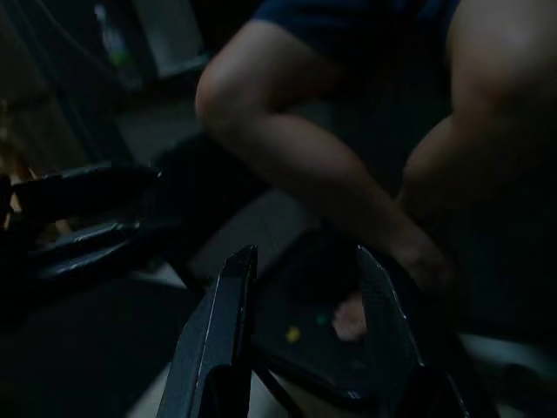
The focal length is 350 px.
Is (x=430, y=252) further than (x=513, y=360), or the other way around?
(x=513, y=360)

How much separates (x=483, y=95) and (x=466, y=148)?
0.061 meters

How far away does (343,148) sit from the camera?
0.512 m

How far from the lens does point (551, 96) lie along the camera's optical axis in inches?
12.08

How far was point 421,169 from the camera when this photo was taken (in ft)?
1.552

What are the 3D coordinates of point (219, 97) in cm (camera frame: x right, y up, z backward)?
(-7.7, 14.4, -48.4)

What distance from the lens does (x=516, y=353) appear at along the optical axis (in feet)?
2.814

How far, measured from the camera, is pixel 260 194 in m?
0.703

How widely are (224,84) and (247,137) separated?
0.255 feet

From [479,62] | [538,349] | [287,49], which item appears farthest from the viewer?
[538,349]

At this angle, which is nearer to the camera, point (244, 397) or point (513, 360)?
point (244, 397)

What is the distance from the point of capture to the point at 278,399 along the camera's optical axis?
1.864 feet

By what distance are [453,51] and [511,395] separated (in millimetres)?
759

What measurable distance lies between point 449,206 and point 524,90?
19.7cm

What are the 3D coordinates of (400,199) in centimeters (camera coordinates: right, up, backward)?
(19.4, 0.6, -54.8)

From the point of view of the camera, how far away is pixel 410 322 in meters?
0.074

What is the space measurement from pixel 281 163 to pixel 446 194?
0.739 ft

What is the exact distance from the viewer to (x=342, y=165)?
50.1 cm

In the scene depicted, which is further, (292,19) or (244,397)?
(292,19)

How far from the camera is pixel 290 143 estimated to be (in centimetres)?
50.0

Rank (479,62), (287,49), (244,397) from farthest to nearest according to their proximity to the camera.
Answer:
(287,49)
(479,62)
(244,397)

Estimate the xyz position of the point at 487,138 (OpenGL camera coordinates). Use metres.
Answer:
(0.220, 0.067, -0.363)

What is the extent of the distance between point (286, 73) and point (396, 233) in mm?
292
